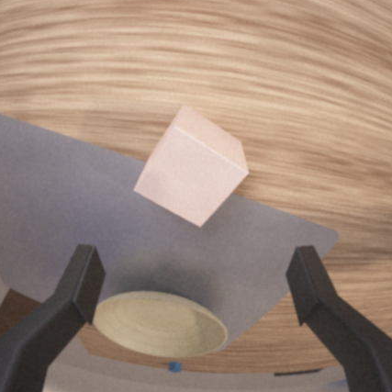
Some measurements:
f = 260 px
Only counting the approach direction, the block at column 192, row 167 is forward of the fingertip plane by 56 mm.
The bowl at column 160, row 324 lies ahead of the gripper tips, along the gripper axis, by 99 mm.
The horizontal offset in the image from the tool tip to the bowl is 57 mm left.
